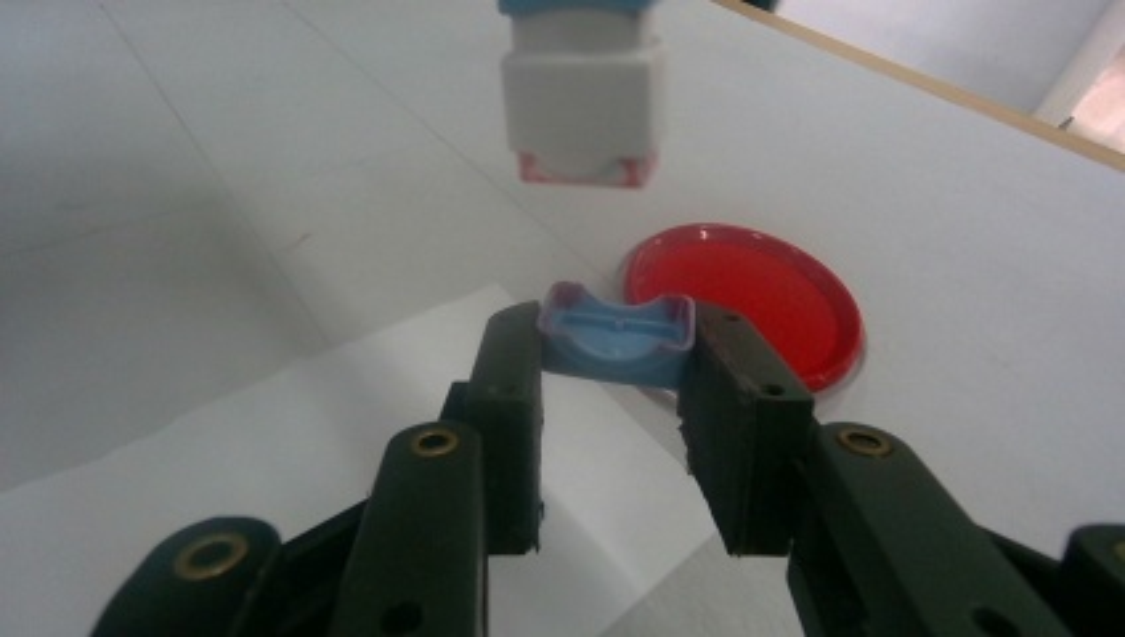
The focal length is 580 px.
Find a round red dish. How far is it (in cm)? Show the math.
Location: (733, 266)
Edge pixels: (643, 241), (861, 346)
Span in pixels = √((861 − 643)² + (346 − 241)²) = 242 px
Physical span ≈ 7.4 cm
Depth = focal length × physical span / span in pixels = 580 × 7.4 / 242 = 17.7 cm
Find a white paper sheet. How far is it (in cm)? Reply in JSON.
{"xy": [271, 455], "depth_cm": 14.4}
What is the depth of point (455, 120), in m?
0.276
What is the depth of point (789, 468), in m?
0.069
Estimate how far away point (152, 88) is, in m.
0.270
